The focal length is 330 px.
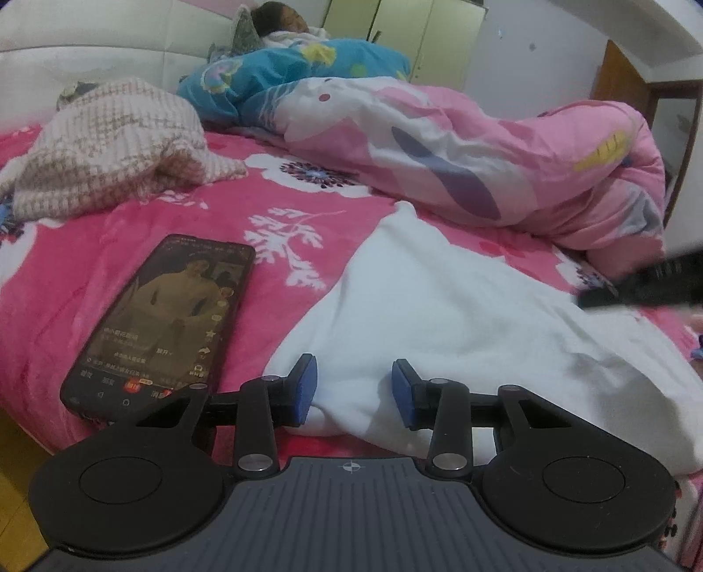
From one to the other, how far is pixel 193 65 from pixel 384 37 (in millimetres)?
1393

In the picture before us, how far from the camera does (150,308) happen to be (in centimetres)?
15.0

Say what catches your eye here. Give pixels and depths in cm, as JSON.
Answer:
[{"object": "pink flowered bed sheet", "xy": [145, 229], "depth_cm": 21.1}, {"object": "white garment", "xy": [440, 308], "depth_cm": 19.2}, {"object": "beige knitted garment", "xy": [109, 149], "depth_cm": 23.6}, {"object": "phone", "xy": [162, 320], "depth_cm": 14.7}, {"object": "person", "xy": [281, 17], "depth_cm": 83.6}]

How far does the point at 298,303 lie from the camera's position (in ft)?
0.643

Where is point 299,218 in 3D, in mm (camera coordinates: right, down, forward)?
(-55, -72, 330)

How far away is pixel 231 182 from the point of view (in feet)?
1.206

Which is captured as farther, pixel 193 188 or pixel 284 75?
pixel 284 75

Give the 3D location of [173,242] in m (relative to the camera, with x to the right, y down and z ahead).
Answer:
(-0.126, -0.032, 0.205)

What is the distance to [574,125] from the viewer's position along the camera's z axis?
0.447m

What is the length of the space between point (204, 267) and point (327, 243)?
0.127 metres

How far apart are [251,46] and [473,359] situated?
1125 mm

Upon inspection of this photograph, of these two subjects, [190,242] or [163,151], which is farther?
[163,151]

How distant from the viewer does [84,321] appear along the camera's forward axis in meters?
0.127

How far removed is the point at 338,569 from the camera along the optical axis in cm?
3.6

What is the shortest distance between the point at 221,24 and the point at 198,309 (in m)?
1.195

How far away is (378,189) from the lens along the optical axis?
526 mm

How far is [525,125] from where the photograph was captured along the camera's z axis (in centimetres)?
45.4

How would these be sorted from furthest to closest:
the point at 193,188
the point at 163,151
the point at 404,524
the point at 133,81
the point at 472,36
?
the point at 472,36 → the point at 133,81 → the point at 193,188 → the point at 163,151 → the point at 404,524
